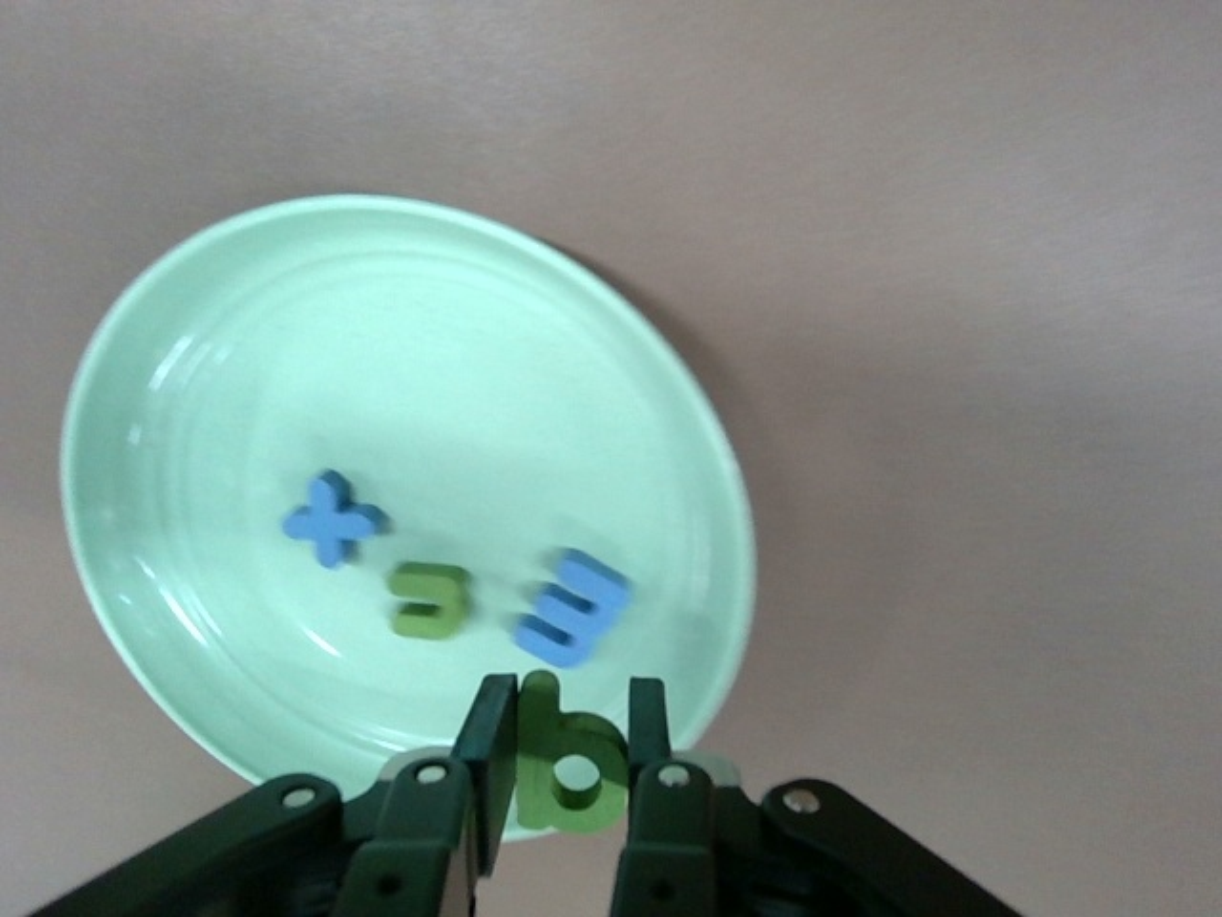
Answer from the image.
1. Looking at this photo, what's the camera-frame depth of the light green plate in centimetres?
21.3 cm
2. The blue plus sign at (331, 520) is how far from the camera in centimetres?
22.5 cm
